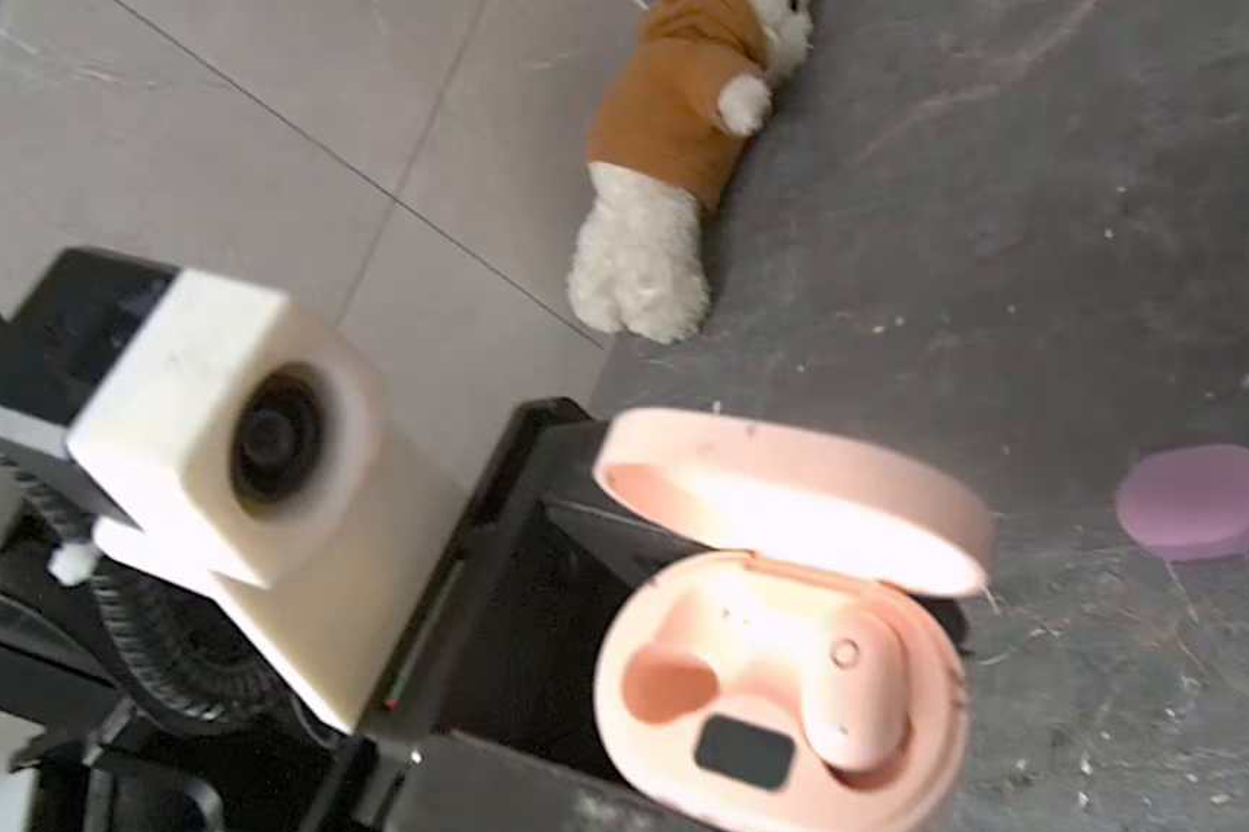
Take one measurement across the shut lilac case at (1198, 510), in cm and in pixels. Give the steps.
Actual span ≈ 4.4 cm
Edge pixels: (1191, 446), (1204, 559)
Span in pixels = √((1204 − 1191)² + (559 − 446)²) = 114 px
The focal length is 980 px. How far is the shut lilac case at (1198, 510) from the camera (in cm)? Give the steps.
Depth = focal length × actual span / span in pixels = 980 × 4.4 / 114 = 37.8 cm
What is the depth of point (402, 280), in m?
0.75
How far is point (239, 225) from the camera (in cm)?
67.1
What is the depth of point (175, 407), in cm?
12.6
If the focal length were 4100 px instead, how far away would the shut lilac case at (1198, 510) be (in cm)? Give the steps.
Depth = focal length × actual span / span in pixels = 4100 × 4.4 / 114 = 158.2 cm
